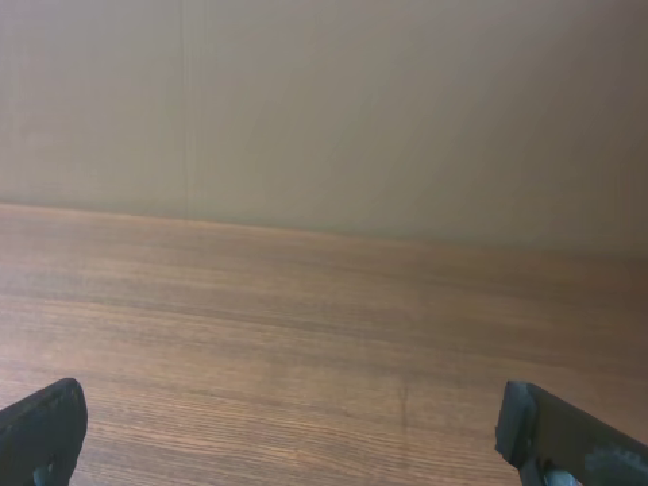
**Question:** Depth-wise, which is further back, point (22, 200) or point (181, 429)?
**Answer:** point (22, 200)

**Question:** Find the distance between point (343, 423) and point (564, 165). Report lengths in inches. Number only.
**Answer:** 18.7

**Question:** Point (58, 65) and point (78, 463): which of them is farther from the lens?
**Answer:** point (58, 65)

